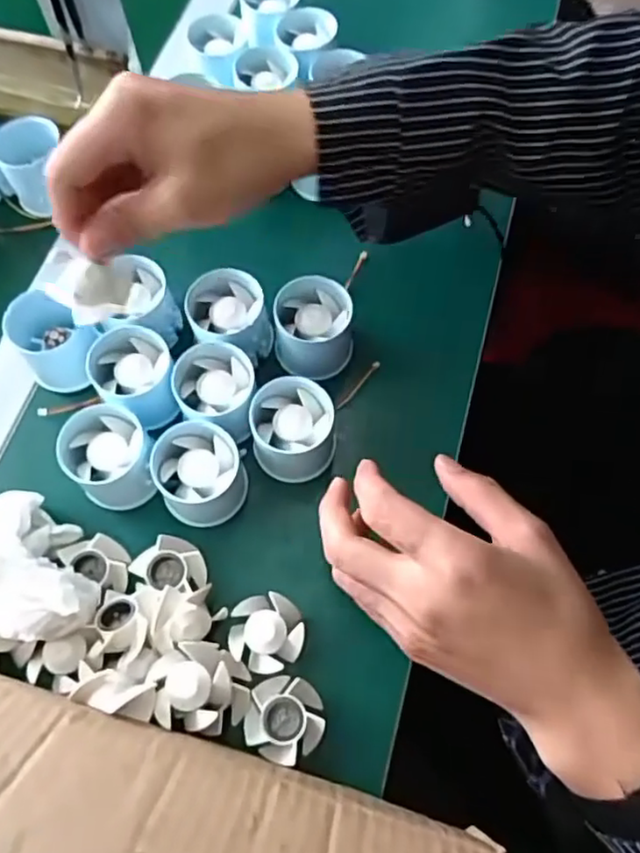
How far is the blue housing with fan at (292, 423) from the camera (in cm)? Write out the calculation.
Opposite edges: (292, 376), (292, 483)
Actual size ≈ 6.9 cm
Apparent size = 483 - 376 = 107 px
Focal length ≈ 630 px
Depth = focal length * actual size / apparent size = 630 * 6.9 / 107 = 40.6 cm
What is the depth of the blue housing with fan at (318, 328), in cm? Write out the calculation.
Opposite edges: (314, 275), (314, 381)
Actual size ≈ 7.3 cm
Apparent size = 381 - 275 = 106 px
Depth = focal length * actual size / apparent size = 630 * 7.3 / 106 = 43.4 cm
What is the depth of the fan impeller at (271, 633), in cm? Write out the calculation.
Opposite edges: (270, 591), (270, 675)
Actual size ≈ 5.0 cm
Apparent size = 675 - 591 = 84 px
Depth = focal length * actual size / apparent size = 630 * 5.0 / 84 = 37.5 cm
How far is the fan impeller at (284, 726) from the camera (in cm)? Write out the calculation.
Opposite edges: (284, 675), (284, 766)
Actual size ≈ 5.1 cm
Apparent size = 766 - 675 = 91 px
Depth = focal length * actual size / apparent size = 630 * 5.1 / 91 = 35.3 cm
